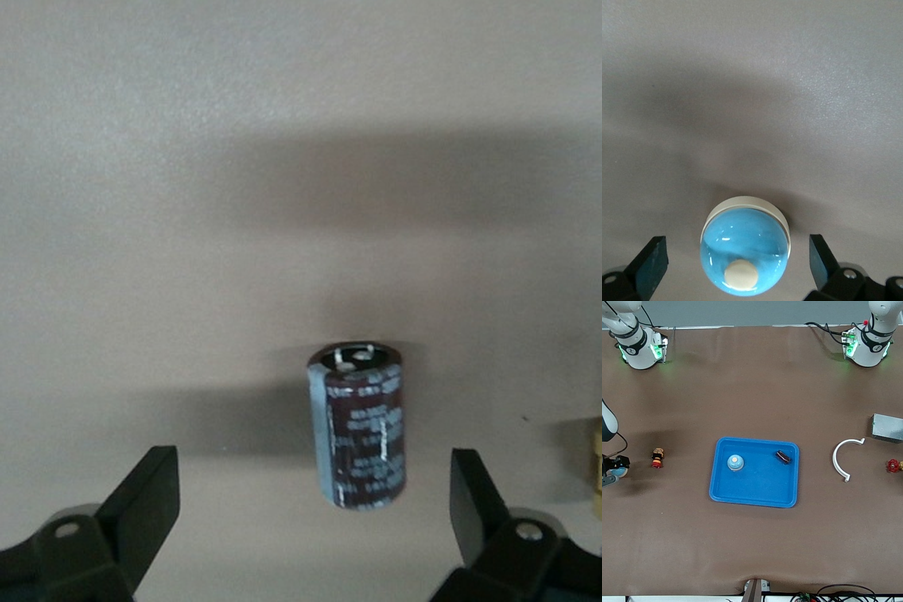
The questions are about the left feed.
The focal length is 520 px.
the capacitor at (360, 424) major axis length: 5.3 cm
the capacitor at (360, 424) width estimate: 2.9 cm
